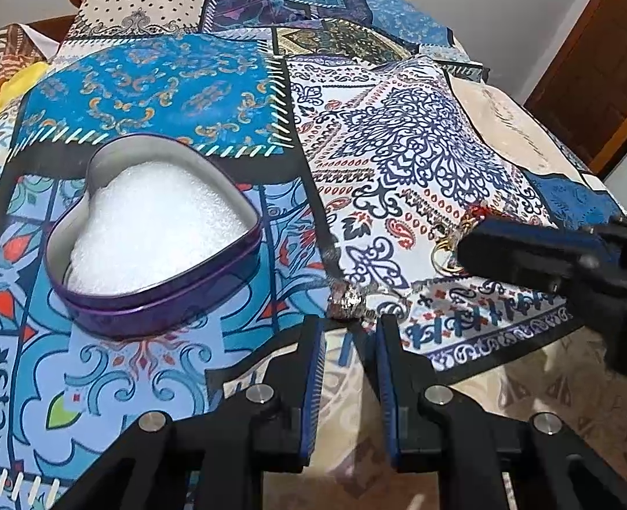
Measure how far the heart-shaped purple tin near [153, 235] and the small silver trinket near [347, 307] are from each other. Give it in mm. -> 94 millimeters
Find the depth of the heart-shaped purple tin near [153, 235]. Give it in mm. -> 154 millimeters
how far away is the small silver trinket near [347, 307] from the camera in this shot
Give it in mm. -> 138 millimeters
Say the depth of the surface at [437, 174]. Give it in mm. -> 196 millimeters
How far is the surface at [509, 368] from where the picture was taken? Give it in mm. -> 119 millimeters
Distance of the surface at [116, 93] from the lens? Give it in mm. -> 225 millimeters
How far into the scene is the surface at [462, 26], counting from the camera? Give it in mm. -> 1441 millimeters
